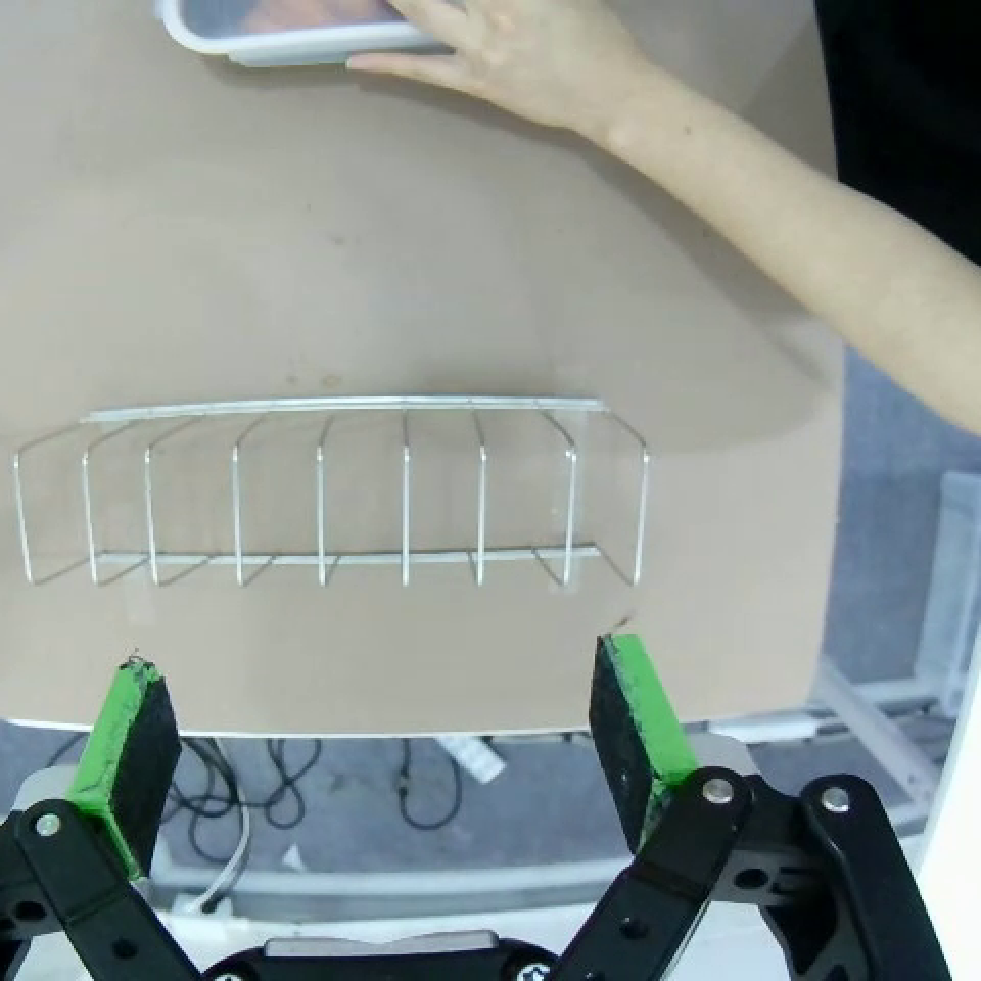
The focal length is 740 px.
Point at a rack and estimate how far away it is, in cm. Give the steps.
Pixel: (152, 430)
Endpoints: (331, 580), (332, 396)
Size in pixels = √((332 − 331)² + (580 − 396)²) = 184 px
Physical size ≈ 10.7 cm
Distance = focal length × physical size / size in pixels = 740 × 10.7 / 184 = 43.0 cm
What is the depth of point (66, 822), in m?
0.090
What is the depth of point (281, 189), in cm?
38.6
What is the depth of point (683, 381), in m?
0.405
